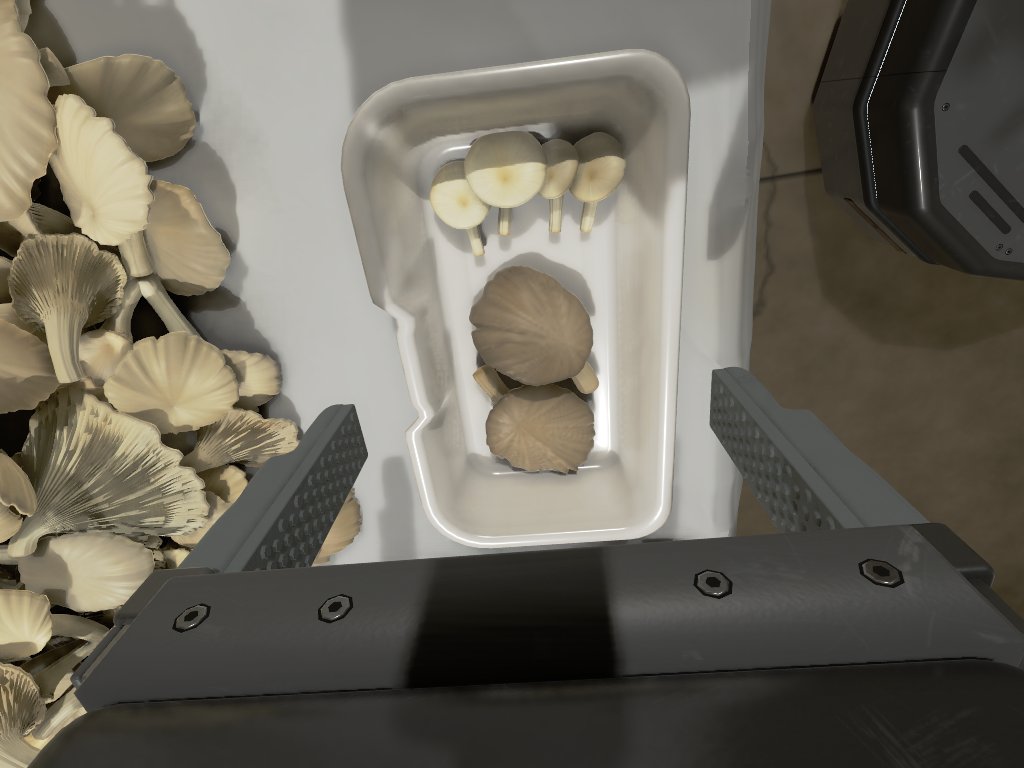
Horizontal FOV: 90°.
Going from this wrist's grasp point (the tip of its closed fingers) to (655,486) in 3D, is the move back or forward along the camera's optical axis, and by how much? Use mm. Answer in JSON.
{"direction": "forward", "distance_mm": 42}

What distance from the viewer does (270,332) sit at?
0.701ft

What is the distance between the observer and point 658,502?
207 millimetres

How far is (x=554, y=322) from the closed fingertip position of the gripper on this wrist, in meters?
0.042

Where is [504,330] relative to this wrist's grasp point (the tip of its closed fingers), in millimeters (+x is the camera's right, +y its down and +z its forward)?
(-9, -29, 23)

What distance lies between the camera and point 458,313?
0.667ft

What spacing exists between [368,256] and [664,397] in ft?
0.368

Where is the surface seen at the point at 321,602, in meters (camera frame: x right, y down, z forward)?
(-0.026, 0.030, 0.071)

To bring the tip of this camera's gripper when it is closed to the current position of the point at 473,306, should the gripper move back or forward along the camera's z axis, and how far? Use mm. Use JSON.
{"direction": "forward", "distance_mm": 35}

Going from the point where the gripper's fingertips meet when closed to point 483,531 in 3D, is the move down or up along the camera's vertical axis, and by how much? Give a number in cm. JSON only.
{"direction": "down", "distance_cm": 5.4}

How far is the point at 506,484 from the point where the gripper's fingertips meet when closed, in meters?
0.080

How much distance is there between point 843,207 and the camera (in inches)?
33.32

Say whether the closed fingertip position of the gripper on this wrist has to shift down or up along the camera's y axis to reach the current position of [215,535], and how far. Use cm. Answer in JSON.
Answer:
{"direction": "down", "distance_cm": 2.2}

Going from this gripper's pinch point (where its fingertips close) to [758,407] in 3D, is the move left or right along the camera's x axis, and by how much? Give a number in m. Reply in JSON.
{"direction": "right", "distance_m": 0.057}

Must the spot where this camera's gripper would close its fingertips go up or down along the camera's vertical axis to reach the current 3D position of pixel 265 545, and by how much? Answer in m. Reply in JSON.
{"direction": "down", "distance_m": 0.024}

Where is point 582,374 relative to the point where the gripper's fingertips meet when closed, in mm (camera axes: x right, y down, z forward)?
(22, -13, 40)

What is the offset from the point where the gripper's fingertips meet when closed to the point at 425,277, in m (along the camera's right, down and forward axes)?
(-0.038, -0.049, 0.025)

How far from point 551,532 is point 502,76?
167 millimetres

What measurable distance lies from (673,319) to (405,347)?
0.091 m

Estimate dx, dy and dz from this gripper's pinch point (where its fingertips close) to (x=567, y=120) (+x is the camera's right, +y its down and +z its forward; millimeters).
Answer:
(12, -95, 2)
